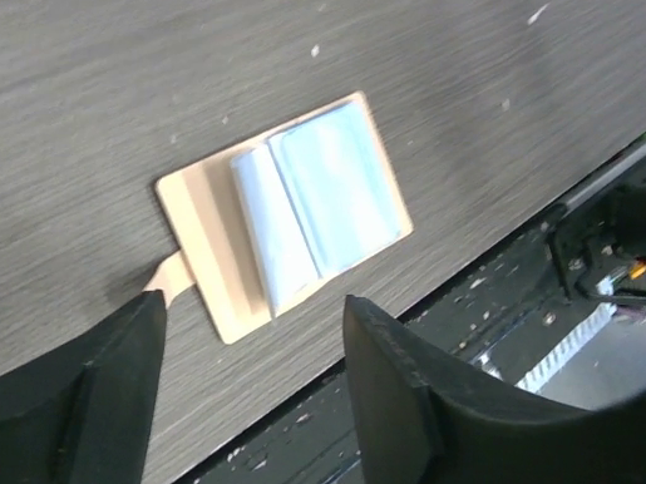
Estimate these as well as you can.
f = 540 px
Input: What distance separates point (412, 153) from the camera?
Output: about 39.6cm
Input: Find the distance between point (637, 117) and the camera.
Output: about 56.9cm
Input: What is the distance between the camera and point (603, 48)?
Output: about 53.1cm
